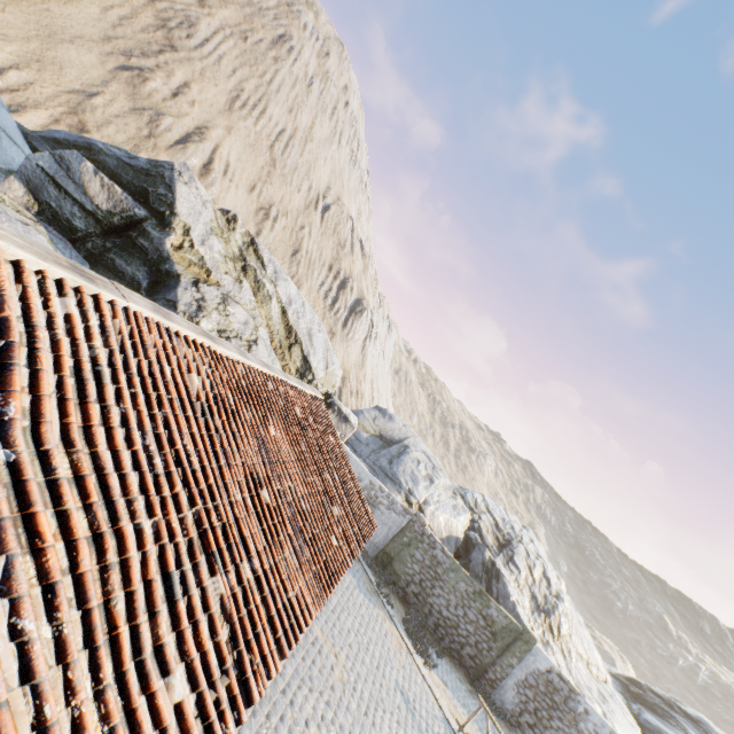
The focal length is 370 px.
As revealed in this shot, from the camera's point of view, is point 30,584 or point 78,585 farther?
point 78,585

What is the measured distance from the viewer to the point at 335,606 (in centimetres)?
1191

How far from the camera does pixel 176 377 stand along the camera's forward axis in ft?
14.7

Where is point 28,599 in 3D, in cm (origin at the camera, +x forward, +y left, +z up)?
(205, 189, -130)

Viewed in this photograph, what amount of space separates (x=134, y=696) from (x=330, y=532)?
4767 mm

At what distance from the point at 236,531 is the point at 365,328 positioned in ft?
144

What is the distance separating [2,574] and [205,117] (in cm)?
4268

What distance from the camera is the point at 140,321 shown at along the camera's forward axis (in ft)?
14.1

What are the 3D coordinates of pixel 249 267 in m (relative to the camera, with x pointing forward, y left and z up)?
(16.89, 5.41, 4.57)

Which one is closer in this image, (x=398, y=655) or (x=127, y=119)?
(x=398, y=655)

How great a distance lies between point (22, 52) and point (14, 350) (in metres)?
33.8

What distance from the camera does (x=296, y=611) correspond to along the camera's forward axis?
14.9 feet

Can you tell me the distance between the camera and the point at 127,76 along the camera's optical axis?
28406 mm

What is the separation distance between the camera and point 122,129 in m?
26.3

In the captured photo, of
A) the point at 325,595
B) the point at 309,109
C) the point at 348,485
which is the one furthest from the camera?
the point at 309,109

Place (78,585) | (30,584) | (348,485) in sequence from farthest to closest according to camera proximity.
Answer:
(348,485)
(78,585)
(30,584)

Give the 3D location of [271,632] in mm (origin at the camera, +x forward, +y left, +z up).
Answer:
(3955, 1032, -2861)

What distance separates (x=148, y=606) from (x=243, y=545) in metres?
1.49

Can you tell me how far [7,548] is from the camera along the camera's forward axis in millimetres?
2078

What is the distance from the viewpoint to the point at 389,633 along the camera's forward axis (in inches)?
522

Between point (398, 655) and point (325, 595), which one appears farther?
point (398, 655)

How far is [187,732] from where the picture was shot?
2572 mm

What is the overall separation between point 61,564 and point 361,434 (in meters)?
19.6
